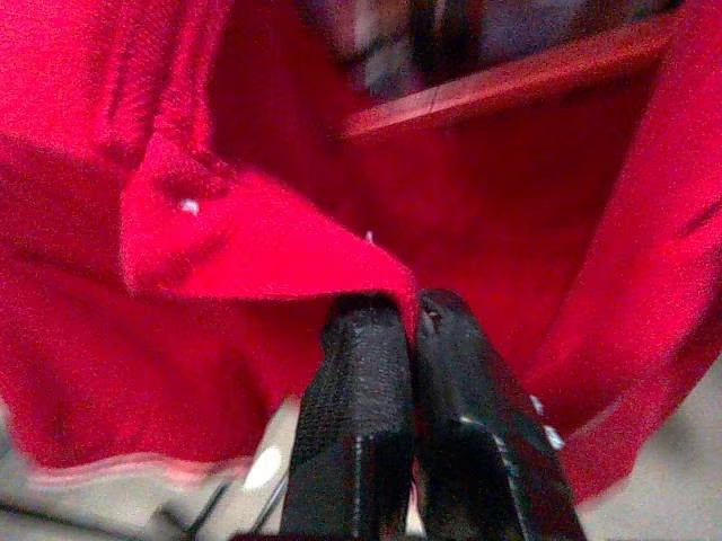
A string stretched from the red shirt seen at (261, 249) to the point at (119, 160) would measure 3 cm.
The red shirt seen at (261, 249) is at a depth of 8 cm.
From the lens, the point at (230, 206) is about 8 cm away.
